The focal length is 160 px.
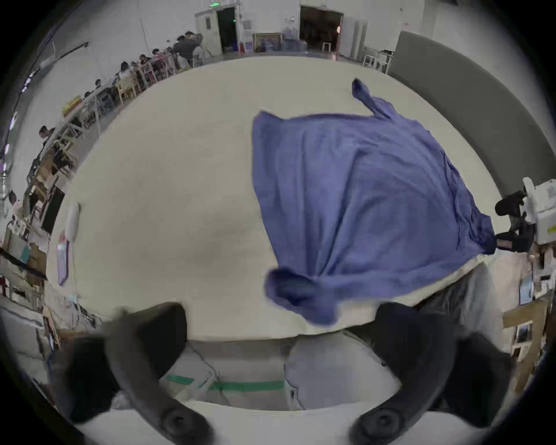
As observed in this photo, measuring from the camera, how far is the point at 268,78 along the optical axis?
0.475 metres

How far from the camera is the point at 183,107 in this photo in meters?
0.434

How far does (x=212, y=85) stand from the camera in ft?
1.564

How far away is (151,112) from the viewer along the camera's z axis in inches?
17.53

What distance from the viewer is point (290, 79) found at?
0.474 m

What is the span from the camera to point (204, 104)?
1.403ft

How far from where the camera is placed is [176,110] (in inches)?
16.94

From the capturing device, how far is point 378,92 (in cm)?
49.1
